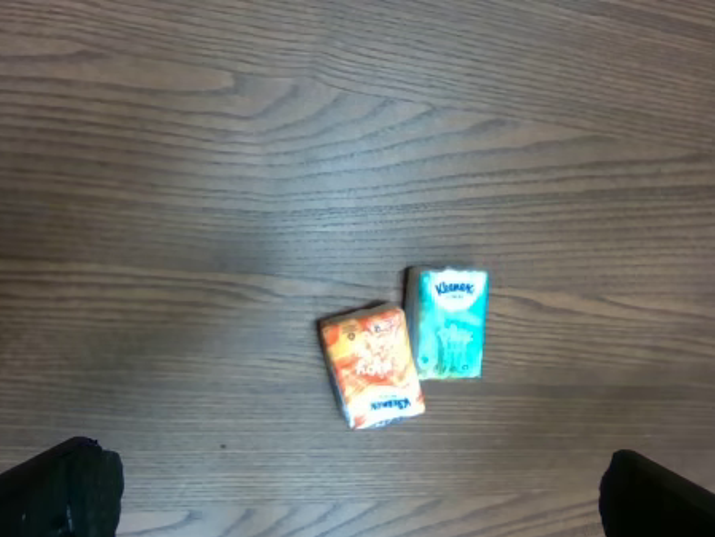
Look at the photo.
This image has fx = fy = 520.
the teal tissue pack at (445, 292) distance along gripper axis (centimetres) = 23
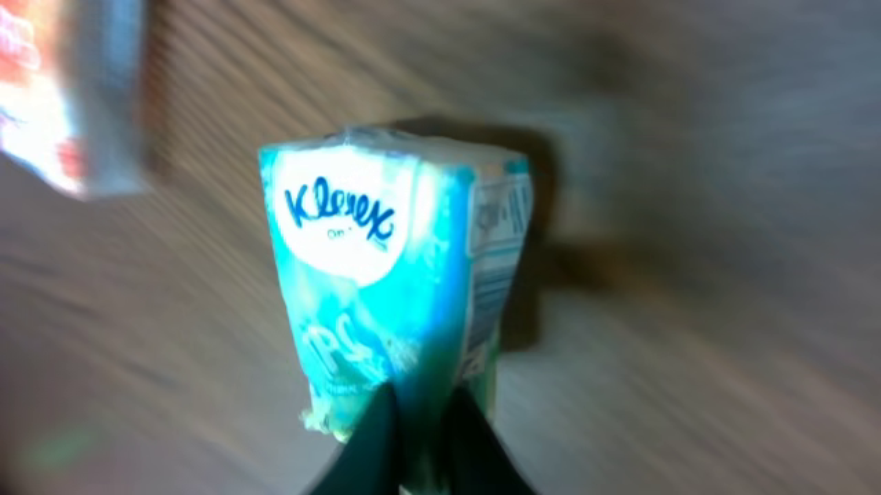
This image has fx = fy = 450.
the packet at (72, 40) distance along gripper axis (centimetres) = 6
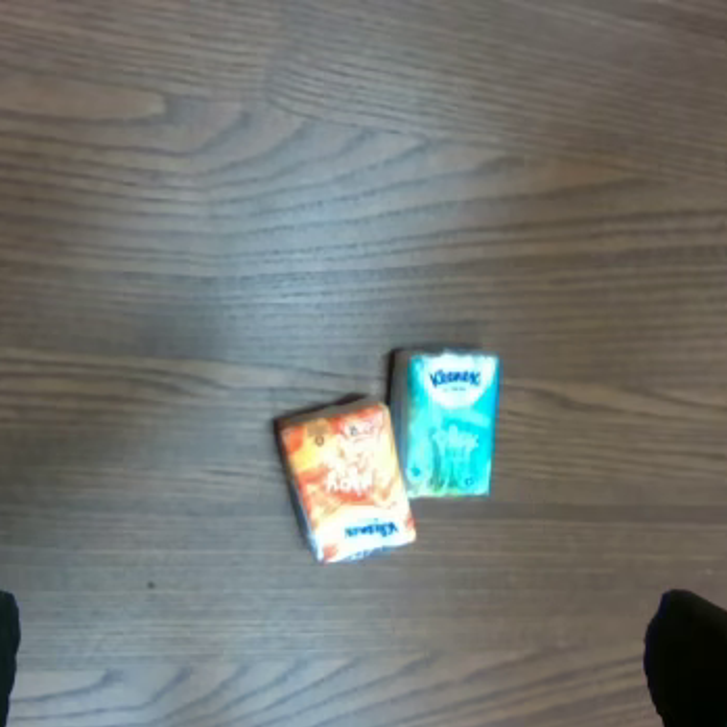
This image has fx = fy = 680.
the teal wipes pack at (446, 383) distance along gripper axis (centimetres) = 23
